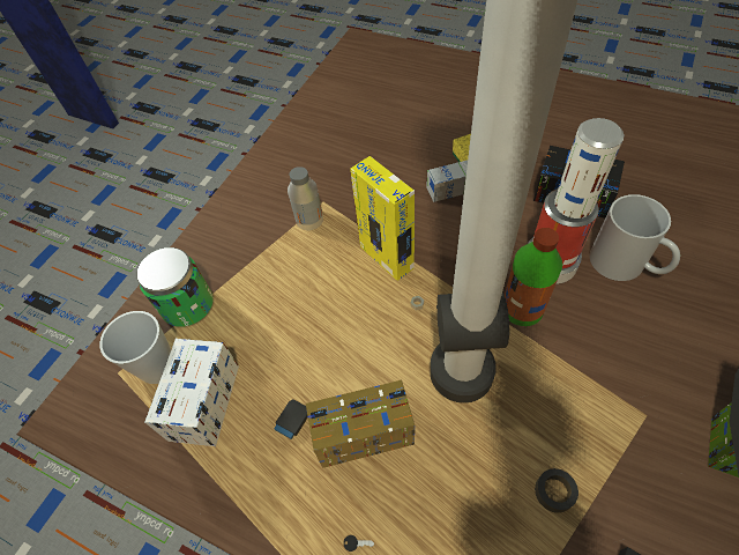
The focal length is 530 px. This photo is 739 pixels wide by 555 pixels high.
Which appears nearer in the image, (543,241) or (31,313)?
(543,241)

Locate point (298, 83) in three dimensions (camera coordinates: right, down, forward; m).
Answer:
(-0.335, -0.911, 2.488)

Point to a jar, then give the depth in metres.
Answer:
[174, 287], 0.762 metres

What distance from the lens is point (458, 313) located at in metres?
0.59

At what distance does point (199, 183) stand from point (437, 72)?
1.30 meters

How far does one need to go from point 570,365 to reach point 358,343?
312mm

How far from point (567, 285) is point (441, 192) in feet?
0.88

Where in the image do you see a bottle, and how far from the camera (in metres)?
[305, 199], 0.874 metres

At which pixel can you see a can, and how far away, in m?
(588, 167), 0.649 m

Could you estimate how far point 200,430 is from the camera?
676mm

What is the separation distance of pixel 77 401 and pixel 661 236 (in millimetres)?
882

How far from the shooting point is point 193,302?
31.66 inches

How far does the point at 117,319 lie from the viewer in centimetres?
74.2

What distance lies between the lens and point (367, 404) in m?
0.67

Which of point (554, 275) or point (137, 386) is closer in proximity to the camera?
point (554, 275)

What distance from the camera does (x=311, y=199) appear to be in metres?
0.88

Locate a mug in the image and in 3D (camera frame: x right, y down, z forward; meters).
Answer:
[629, 250], at (0.383, -0.040, 0.776)

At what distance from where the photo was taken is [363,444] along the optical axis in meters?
0.66

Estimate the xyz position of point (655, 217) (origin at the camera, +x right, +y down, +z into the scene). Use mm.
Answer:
(433, -90, 800)

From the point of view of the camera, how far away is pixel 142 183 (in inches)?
85.79

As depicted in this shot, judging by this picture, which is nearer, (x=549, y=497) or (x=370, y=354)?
(x=549, y=497)
